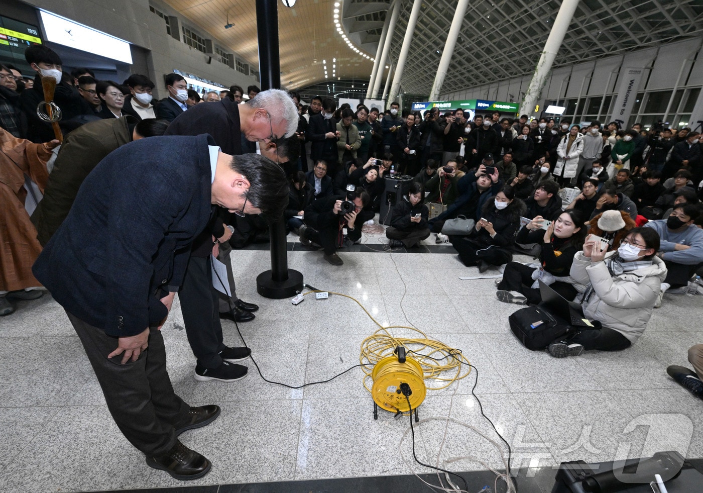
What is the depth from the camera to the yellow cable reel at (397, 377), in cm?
157.1
